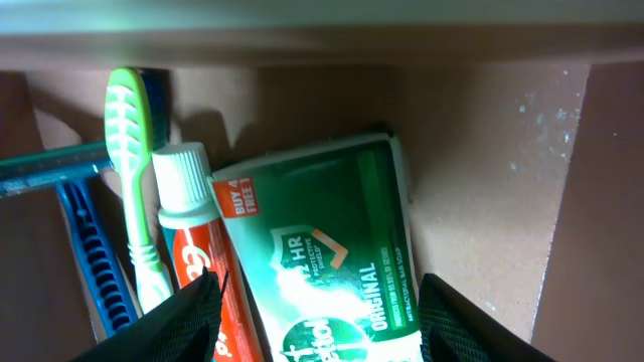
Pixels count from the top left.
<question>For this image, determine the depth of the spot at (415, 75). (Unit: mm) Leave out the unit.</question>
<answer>105</answer>
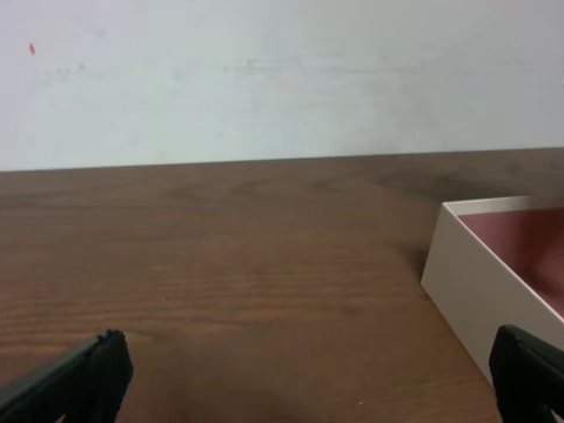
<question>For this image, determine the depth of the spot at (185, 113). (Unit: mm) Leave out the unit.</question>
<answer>545</answer>
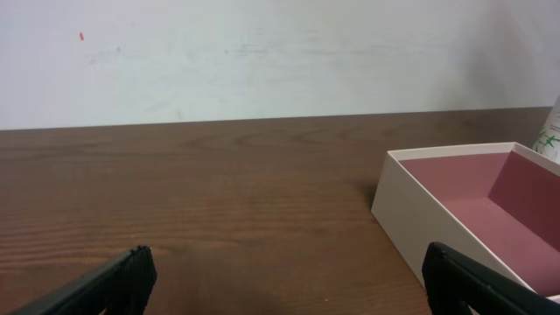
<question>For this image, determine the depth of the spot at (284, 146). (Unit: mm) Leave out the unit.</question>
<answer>511</answer>
